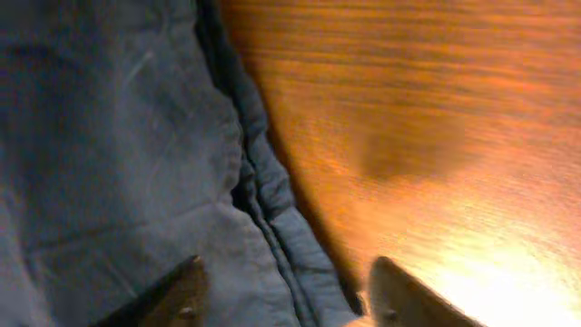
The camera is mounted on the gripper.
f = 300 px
Prompt: What is the depth value of the cloth at x=109, y=136?
(A) 377 millimetres (B) 173 millimetres
Response: (B)

Prompt: What is the depth value of the point at x=342, y=302?
(A) 139 millimetres (B) 226 millimetres
Response: (A)

Prompt: What is the depth value of the point at x=205, y=92?
(A) 146 millimetres (B) 31 millimetres (C) 67 millimetres (D) 320 millimetres
Response: (A)

Prompt: What is the depth value of the point at x=106, y=279?
(A) 1452 millimetres (B) 367 millimetres (C) 730 millimetres (D) 184 millimetres
Response: (D)

Prompt: What is the depth value of the point at x=143, y=82?
(A) 715 millimetres (B) 337 millimetres (C) 159 millimetres (D) 75 millimetres
Response: (C)

Prompt: What is the depth value of the point at x=557, y=242?
(A) 101 millimetres (B) 56 millimetres
Response: (A)

